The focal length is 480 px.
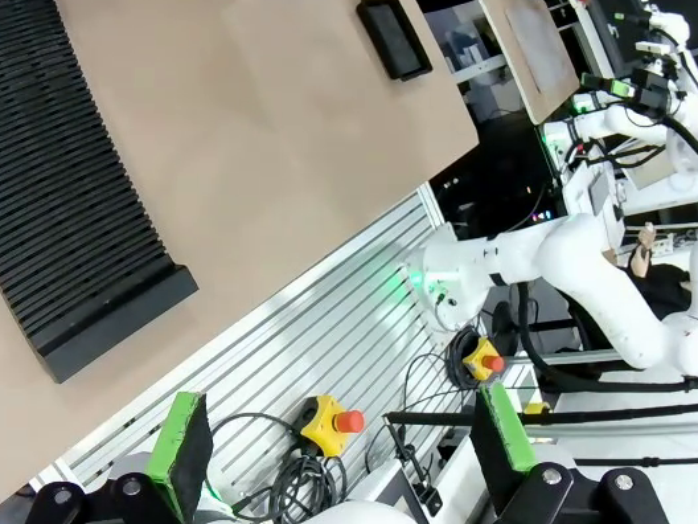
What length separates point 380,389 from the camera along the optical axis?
947 mm

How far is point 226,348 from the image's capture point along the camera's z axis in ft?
2.354

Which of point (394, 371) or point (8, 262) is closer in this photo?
point (8, 262)

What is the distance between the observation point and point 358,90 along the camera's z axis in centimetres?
81.4

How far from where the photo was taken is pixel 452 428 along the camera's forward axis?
3.625 ft

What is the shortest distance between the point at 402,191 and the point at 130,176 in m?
0.496

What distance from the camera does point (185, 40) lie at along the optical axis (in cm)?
57.2

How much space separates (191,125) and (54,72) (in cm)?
18.9

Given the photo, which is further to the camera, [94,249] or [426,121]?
[426,121]

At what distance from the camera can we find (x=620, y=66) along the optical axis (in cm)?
391.8

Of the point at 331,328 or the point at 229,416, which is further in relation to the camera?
the point at 331,328

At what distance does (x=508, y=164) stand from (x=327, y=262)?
1.615 m

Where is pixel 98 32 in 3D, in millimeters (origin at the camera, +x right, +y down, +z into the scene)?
(-303, -279, 481)

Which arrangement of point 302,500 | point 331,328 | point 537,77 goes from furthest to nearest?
1. point 537,77
2. point 331,328
3. point 302,500

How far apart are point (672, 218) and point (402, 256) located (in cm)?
471.3

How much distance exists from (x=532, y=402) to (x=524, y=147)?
1278 millimetres

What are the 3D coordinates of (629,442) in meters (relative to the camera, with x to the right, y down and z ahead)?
(1.931, 1.234, 2.742)

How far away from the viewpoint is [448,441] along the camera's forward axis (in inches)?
42.49

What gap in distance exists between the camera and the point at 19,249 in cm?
37.7

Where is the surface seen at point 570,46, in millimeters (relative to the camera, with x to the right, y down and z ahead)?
(2076, -2012, 3859)

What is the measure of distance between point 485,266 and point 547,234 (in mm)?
161

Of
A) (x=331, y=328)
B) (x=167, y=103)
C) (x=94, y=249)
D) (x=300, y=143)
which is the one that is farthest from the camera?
(x=331, y=328)

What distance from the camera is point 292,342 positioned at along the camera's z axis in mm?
813
